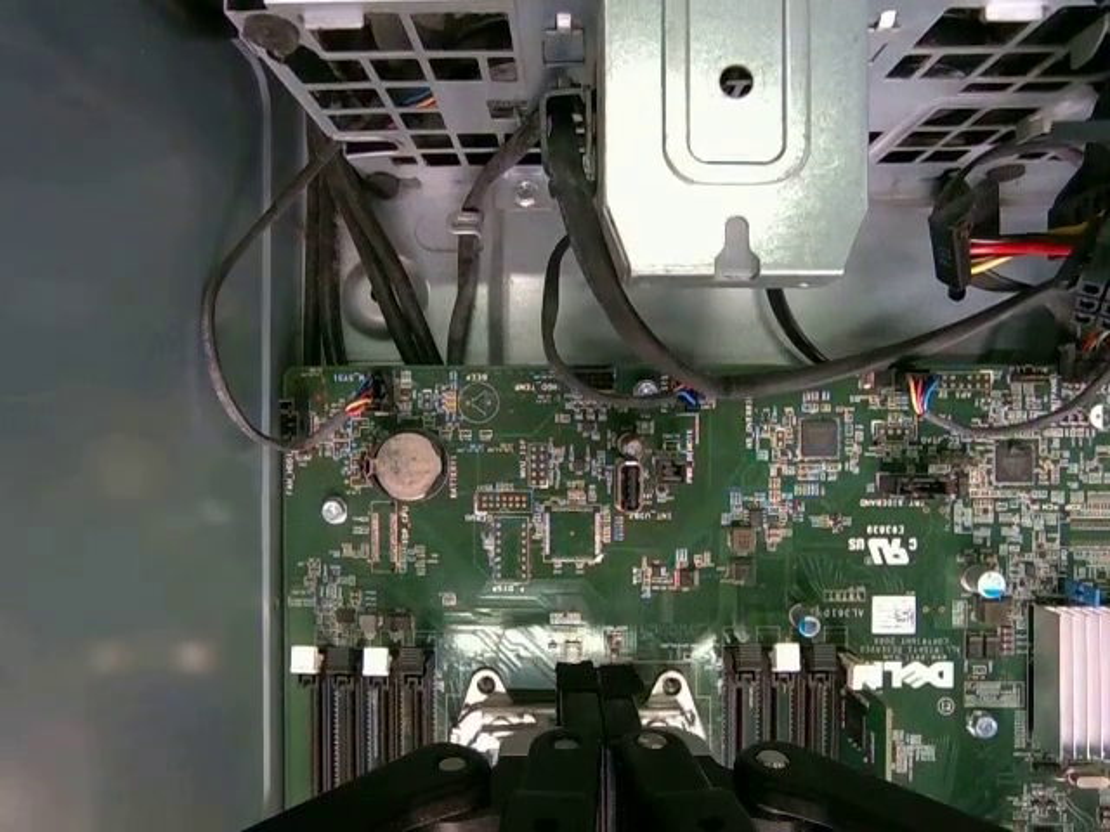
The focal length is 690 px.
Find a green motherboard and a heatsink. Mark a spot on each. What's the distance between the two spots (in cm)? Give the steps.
Green motherboard: pixel (854, 576), depth ≈ 20.5 cm
Heatsink: pixel (1069, 633), depth ≈ 19.2 cm
Difference across the image ≈ 5.7 cm
Depth difference = 20.5 - 19.2 = 1.3 cm
Distance = √(difference across the image² + depth difference²) = √(5.7² + 1.3²) = 5.8 cm
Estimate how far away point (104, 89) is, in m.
0.135
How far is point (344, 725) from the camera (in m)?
0.205
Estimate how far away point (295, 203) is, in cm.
21.6
